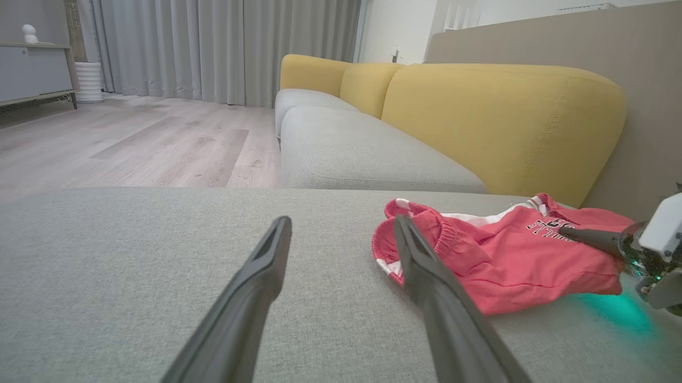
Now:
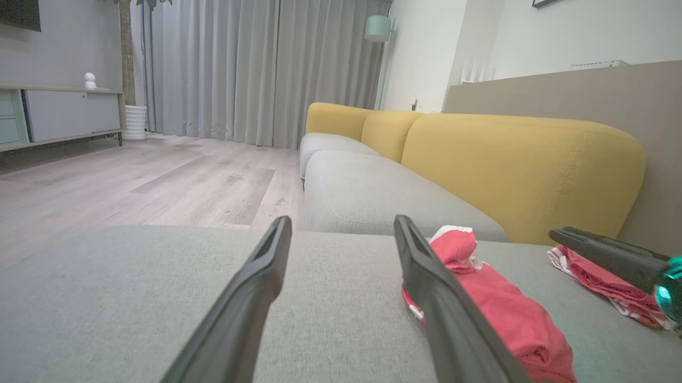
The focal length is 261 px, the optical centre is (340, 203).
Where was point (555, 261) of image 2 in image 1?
[535, 209]
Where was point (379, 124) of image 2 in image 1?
[358, 78]
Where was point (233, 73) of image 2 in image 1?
[195, 22]
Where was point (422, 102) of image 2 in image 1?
[404, 53]
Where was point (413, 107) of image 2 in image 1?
[394, 59]
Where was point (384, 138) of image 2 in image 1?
[364, 93]
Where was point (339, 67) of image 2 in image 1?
[314, 14]
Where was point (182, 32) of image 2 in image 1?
out of view
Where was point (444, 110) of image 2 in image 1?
[426, 61]
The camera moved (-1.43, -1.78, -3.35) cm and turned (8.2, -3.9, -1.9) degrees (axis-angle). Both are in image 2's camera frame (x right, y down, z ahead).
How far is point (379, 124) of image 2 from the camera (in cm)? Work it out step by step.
In image 1: (358, 78)
Lens distortion: small
Without the rotation = (358, 78) rotated by (-8.2, 3.9, 1.9) degrees = (378, 121)
Shift in y = 121 − 124 = -3 px, too small to triangulate
Depth ≈ 220.5 cm
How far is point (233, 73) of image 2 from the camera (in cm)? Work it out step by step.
In image 1: (195, 22)
Lens distortion: too large to triangulate
Depth ≈ 321.4 cm
